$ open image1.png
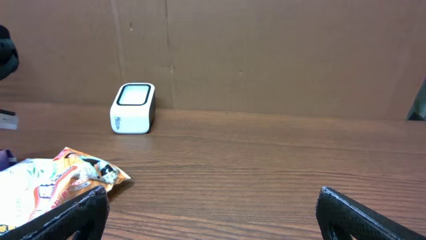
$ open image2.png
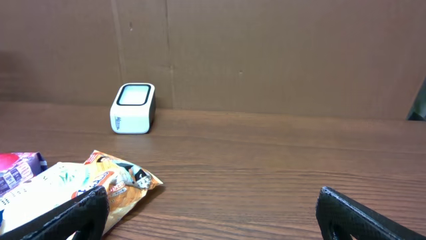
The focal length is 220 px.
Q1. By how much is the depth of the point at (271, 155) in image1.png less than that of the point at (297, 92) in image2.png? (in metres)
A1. 0.157m.

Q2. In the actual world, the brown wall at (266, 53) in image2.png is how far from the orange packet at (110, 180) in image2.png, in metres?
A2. 0.465m.

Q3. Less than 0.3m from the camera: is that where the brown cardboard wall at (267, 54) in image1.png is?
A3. No.

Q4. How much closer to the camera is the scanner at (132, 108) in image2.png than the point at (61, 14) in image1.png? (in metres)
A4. 0.076m.

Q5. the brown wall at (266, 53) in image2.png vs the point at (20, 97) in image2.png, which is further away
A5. The point at (20, 97) in image2.png.

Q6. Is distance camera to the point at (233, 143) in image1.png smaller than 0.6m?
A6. Yes.

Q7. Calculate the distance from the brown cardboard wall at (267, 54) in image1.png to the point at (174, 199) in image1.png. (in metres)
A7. 0.420m.

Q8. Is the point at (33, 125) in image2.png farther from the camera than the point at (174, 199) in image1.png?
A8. Yes.

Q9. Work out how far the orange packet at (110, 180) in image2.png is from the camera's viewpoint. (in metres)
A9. 0.275m.

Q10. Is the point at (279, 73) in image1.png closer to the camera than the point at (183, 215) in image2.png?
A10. No.

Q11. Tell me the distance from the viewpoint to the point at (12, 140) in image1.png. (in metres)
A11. 0.479m.

